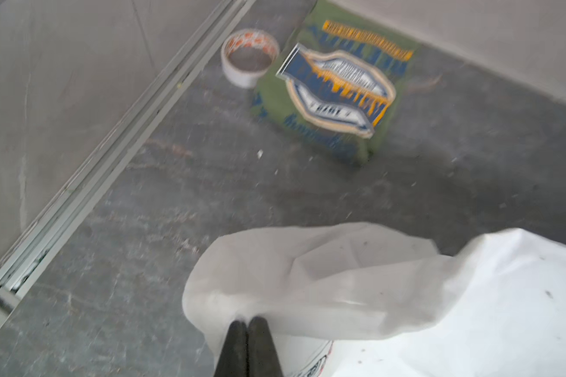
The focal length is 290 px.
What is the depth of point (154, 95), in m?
0.464
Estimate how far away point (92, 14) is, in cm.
34.5
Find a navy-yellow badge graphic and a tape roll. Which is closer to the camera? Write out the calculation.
Navy-yellow badge graphic: pixel (342, 94), depth ≈ 40.6 cm
Tape roll: pixel (251, 38), depth ≈ 47.1 cm
Compare the depths: 40.6 < 47.1
Closer: navy-yellow badge graphic
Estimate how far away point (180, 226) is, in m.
0.361
